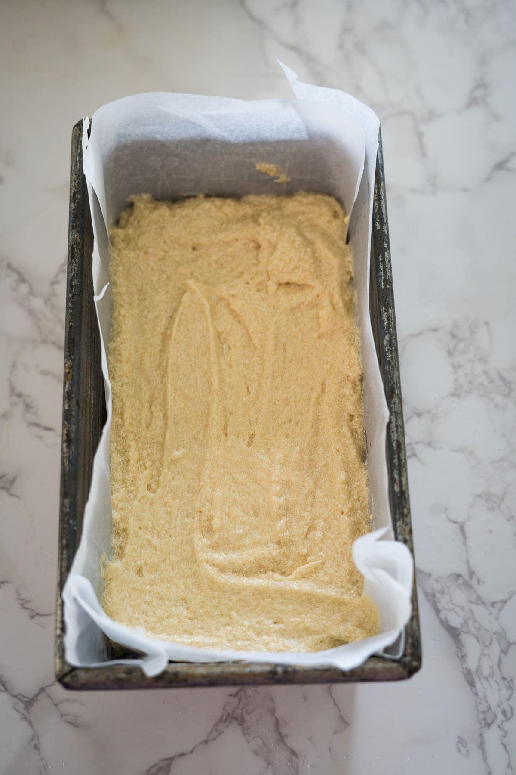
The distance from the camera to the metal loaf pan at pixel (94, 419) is 0.455m.
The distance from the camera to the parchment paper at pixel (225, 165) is 0.506m.
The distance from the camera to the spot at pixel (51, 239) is 0.530m.
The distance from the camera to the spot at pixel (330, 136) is 0.495m.
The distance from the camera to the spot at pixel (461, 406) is 0.516m.
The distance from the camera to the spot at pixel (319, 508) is 0.463m.
